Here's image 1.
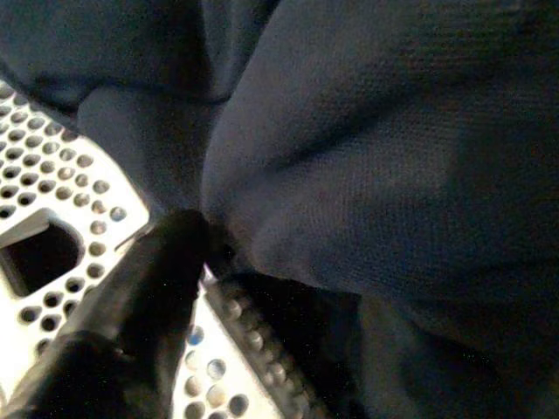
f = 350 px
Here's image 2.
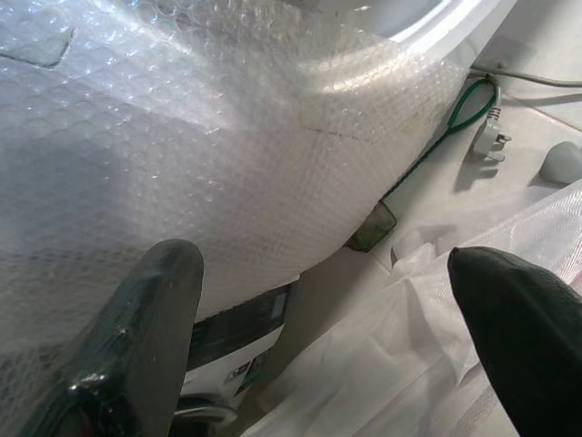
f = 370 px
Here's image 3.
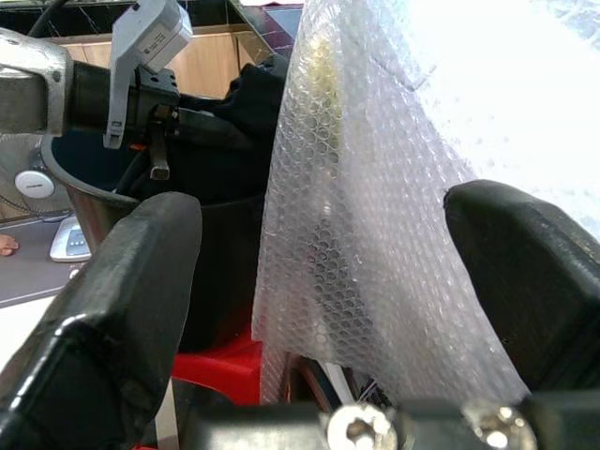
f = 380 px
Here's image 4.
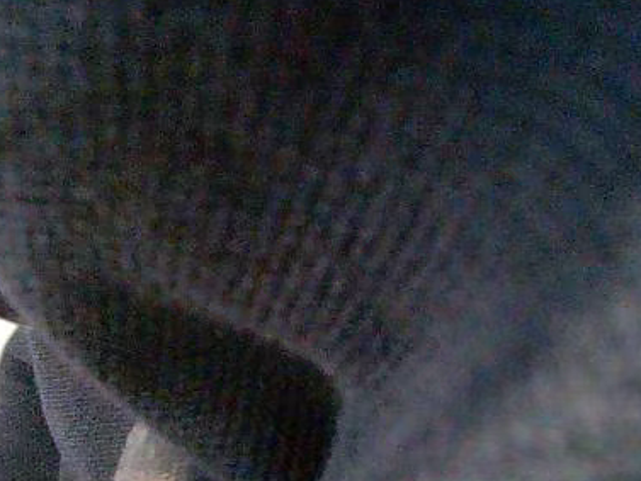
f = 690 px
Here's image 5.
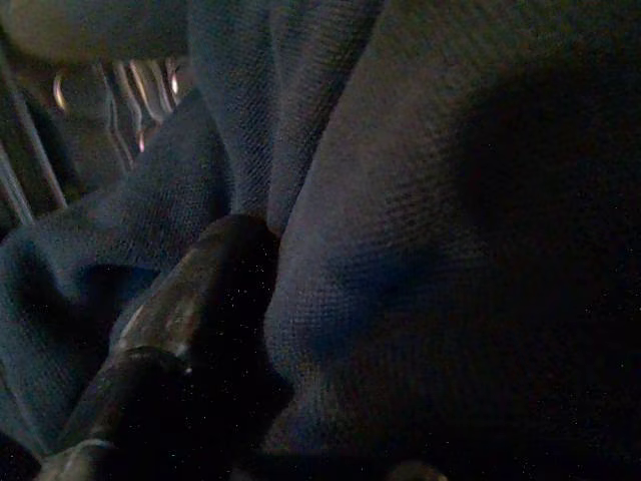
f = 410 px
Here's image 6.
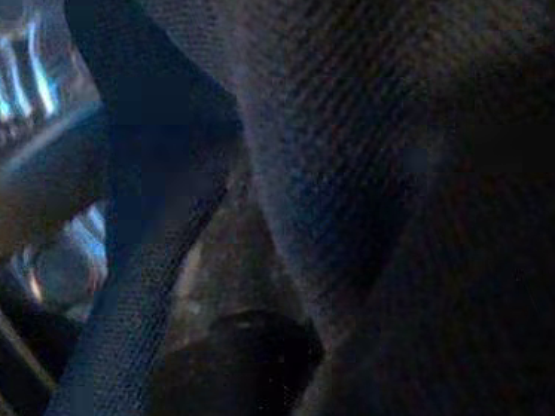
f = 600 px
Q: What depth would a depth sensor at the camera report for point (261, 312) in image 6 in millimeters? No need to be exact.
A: 67mm.
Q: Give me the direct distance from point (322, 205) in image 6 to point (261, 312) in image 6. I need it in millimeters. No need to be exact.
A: 14mm.
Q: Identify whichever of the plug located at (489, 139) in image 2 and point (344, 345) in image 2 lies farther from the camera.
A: Point (344, 345) in image 2.
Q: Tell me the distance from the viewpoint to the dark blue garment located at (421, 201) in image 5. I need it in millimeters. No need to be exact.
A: 52mm.
